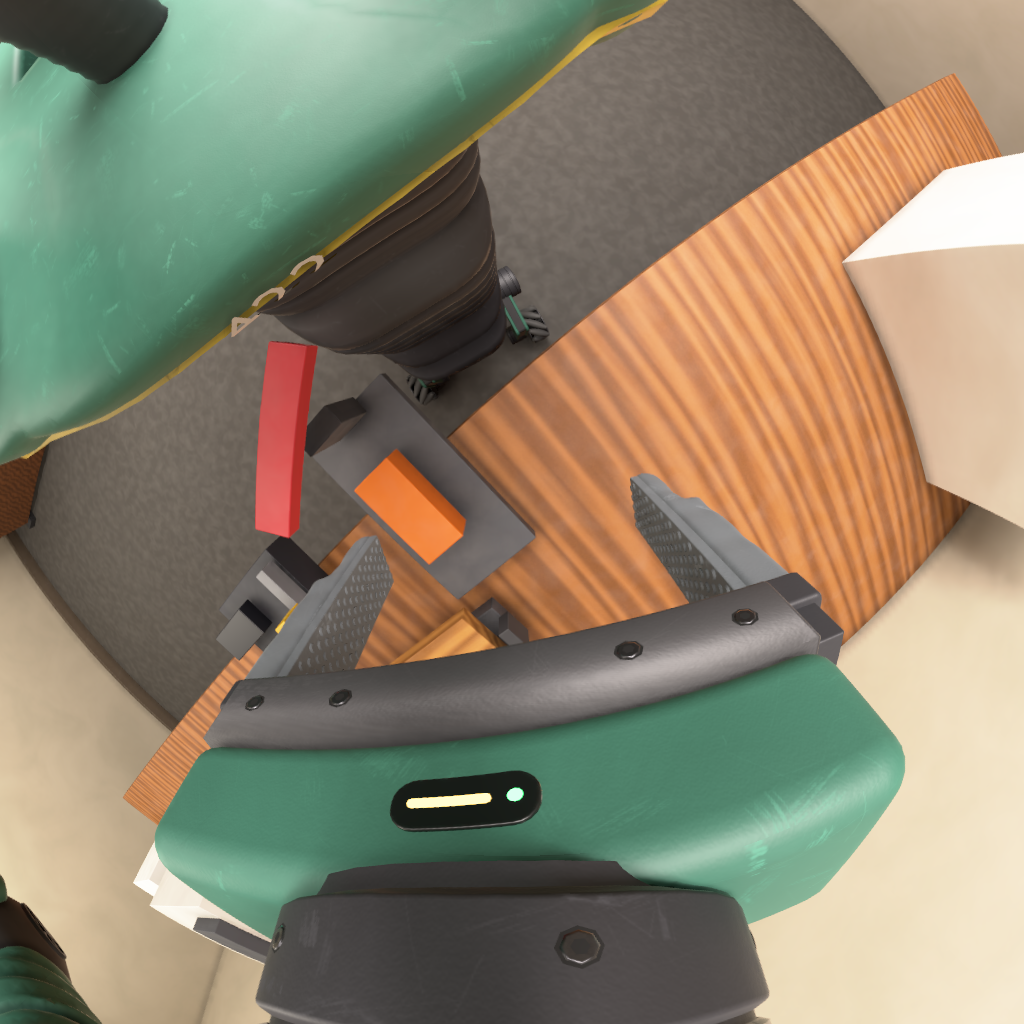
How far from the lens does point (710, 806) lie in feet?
0.12

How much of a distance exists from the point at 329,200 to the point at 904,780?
1.03 meters

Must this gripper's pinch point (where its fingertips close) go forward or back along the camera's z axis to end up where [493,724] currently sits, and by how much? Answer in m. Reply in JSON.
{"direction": "back", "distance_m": 0.128}

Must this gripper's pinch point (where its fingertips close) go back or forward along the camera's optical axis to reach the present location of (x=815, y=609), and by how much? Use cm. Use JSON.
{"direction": "back", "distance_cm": 11.2}

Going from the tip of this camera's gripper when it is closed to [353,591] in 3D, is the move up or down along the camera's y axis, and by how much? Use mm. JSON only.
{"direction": "down", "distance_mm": 20}

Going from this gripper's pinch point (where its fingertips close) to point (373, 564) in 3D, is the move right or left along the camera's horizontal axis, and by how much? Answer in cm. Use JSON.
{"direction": "left", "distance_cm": 5.5}

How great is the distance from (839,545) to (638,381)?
532mm

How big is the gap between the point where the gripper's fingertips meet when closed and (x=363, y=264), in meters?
0.38

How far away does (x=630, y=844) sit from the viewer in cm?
3.5

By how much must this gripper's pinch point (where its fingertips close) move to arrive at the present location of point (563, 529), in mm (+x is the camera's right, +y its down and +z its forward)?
(80, 18, 473)

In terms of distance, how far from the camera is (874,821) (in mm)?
31

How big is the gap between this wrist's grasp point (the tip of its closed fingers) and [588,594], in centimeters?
54.4

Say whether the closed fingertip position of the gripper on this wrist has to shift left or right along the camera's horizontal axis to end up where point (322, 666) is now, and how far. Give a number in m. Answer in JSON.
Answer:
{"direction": "left", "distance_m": 0.053}

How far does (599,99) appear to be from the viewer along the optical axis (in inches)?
41.45

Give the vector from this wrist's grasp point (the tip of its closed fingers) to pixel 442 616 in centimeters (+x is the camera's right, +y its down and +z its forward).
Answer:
(-11.3, 16.5, 52.2)

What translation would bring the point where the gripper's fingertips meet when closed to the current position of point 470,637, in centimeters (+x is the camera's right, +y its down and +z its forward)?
(-5.9, 17.6, 43.9)

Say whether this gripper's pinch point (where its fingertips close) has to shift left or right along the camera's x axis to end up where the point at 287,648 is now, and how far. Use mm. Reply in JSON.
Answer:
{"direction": "left", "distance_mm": 60}

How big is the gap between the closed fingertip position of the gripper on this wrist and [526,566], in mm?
500

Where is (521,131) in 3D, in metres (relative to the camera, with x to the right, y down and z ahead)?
(0.033, -1.311, 1.108)

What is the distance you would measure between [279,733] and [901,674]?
3.437ft
